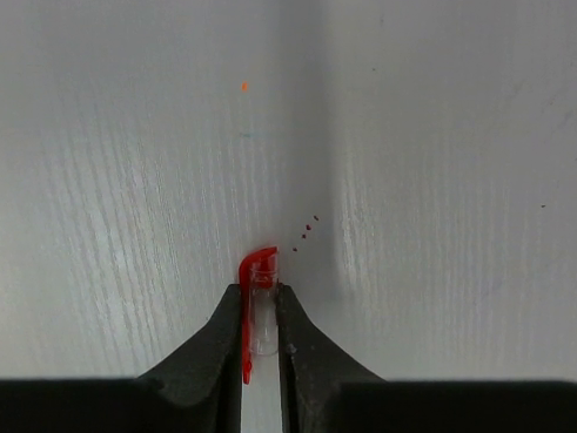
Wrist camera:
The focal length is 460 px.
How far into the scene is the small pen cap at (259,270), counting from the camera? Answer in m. Approx. 0.147 m
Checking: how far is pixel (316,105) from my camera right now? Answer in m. Approx. 0.137 m
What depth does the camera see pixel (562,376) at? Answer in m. Approx. 0.166 m
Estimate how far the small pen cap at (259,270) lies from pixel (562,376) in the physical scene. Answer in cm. Approx. 11.6 cm
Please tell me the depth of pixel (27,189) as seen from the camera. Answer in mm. Approx. 139 mm
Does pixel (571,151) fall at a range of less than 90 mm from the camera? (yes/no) No
